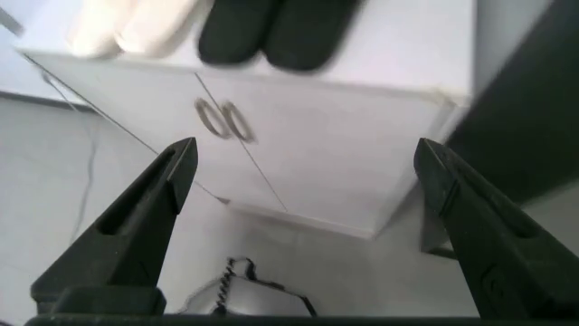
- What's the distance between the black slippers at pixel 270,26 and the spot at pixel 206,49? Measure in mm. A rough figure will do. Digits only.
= 91
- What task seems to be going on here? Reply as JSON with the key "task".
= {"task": "possibly tidying footwear at a low cabinet"}
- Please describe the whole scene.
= A gripper with two black fingers is held over a pale floor, facing a low white cabinet with two curved handles. A cream pair and a black pair of what look like slippers sit on top of the cabinet. A large dark object stands on the right, and something pale with a dark edge lies near the bottom of the view.
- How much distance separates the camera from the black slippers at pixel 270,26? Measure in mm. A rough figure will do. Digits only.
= 399
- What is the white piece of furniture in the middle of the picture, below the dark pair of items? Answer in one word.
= Cabinet
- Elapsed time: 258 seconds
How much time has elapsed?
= 258 seconds
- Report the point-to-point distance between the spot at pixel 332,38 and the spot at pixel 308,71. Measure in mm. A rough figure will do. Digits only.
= 55
